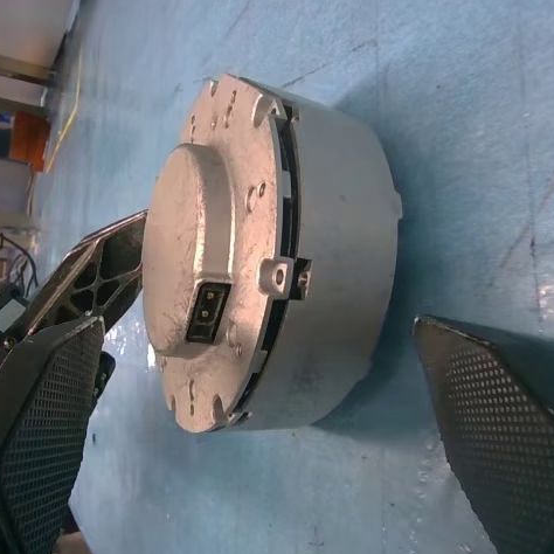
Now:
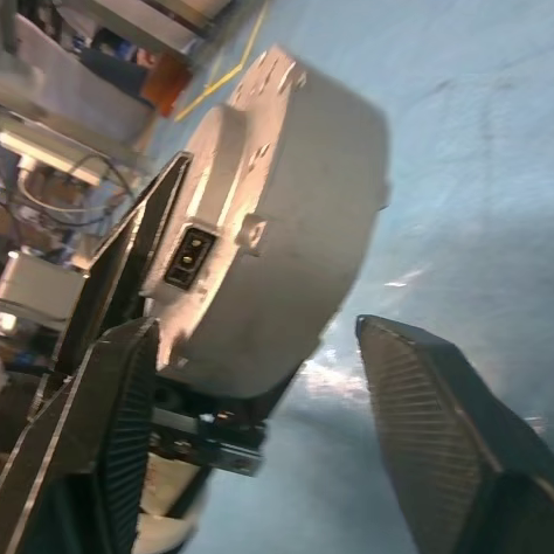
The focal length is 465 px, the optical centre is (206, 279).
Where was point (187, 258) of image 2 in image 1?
moved
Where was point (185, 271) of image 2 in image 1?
moved
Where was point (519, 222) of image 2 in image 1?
hidden
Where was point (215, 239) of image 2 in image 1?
moved
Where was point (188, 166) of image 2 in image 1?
moved
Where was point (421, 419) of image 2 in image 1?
on the gripper
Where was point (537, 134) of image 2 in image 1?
hidden
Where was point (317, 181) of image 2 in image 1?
moved
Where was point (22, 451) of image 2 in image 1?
on the gripper
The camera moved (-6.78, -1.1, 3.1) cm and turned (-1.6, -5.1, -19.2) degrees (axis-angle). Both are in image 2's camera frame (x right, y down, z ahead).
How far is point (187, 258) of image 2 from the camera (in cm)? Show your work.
In image 1: it moved, so can't triangulate
Estimated depth ≈ 9.5 cm
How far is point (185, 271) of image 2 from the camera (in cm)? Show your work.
In image 1: it moved, so can't triangulate
Estimated depth ≈ 9.6 cm
